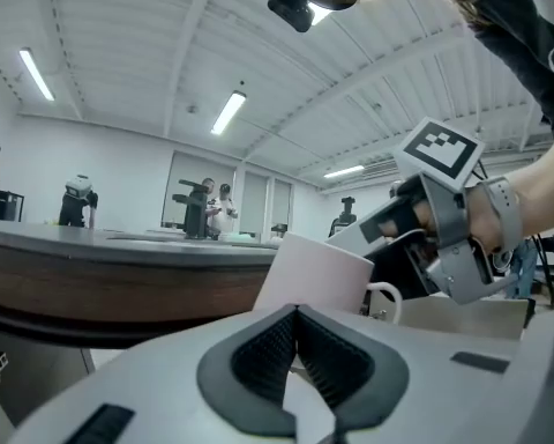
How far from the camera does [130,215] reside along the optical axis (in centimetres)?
295.1

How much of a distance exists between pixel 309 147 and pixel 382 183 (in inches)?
82.17

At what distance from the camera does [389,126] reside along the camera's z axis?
2869 millimetres

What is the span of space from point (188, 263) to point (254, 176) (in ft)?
15.838

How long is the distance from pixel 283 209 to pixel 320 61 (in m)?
3.639

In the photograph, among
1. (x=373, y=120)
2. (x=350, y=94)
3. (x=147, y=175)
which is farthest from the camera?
(x=147, y=175)

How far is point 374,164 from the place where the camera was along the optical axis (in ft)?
12.650

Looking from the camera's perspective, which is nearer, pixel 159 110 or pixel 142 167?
pixel 159 110

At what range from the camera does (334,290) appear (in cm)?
9.2

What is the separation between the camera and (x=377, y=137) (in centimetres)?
328.1

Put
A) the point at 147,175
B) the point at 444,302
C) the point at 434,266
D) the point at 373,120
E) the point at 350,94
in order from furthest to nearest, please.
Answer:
the point at 147,175 > the point at 373,120 > the point at 350,94 > the point at 444,302 > the point at 434,266

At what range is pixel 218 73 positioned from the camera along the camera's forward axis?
1794mm

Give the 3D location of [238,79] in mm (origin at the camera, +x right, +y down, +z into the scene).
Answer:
(-545, -1890, 1926)

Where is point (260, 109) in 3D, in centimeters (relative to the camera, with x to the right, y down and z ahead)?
(-29.7, -183.5, 256.2)

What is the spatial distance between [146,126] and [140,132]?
152 mm

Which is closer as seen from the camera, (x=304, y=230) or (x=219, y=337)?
(x=219, y=337)

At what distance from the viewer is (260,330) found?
0.244 feet

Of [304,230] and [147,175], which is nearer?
[147,175]

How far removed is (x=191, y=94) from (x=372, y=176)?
14.001ft

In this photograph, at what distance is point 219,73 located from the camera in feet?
5.886

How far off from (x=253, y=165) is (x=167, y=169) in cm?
213.0

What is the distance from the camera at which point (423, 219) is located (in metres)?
0.107

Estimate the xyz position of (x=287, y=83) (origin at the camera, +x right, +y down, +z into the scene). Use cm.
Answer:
(12.2, -192.4, 205.3)
